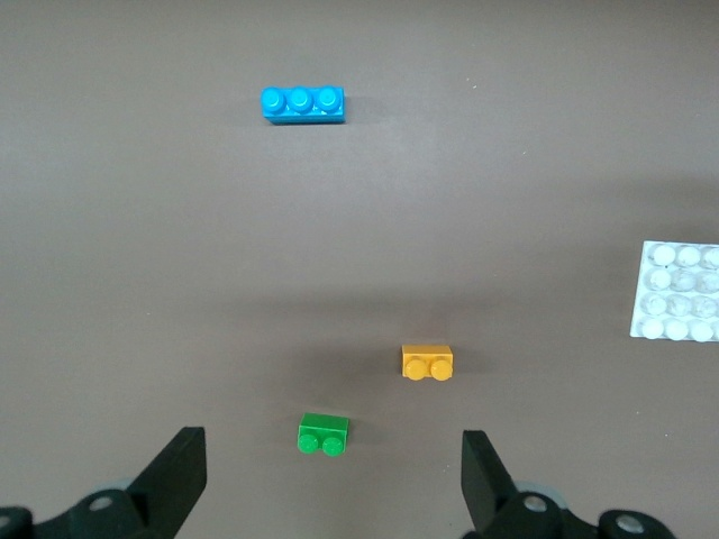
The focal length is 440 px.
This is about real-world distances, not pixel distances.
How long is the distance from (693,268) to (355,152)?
0.450 metres

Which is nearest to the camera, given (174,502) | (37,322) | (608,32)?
(174,502)

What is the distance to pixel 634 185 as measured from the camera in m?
0.543

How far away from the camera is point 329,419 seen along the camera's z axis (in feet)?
1.947

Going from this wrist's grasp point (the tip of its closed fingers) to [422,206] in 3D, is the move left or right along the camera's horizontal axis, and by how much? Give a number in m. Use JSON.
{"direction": "right", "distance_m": 0.087}

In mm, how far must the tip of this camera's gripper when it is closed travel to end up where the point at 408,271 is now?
415

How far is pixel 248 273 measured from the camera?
0.575 m

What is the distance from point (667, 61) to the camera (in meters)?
0.518

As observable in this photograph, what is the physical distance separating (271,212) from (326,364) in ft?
0.706

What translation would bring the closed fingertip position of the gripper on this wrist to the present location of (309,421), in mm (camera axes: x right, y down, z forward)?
(-61, 134, 416)

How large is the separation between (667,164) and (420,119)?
0.313 m

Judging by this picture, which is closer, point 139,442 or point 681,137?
point 681,137

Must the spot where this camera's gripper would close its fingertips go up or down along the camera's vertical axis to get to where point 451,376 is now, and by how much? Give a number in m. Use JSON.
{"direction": "down", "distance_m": 0.065}

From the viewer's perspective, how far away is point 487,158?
1.780ft

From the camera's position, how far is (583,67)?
0.522m

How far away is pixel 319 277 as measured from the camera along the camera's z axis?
57.3 centimetres

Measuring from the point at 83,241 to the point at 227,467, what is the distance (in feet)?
1.212

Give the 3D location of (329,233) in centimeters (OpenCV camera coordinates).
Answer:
(-4.3, -5.3, 56.3)

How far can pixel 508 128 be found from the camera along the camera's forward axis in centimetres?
53.6

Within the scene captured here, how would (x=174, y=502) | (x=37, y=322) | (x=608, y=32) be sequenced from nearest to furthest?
(x=174, y=502)
(x=608, y=32)
(x=37, y=322)

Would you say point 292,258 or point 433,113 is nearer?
point 433,113

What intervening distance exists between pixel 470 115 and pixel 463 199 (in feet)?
0.337

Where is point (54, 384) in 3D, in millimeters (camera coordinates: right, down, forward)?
(-435, 156, 609)

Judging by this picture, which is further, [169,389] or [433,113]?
[169,389]

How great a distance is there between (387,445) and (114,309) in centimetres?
41.9

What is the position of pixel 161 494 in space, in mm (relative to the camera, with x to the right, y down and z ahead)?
(-55, 60, 118)

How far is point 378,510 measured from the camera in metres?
0.626
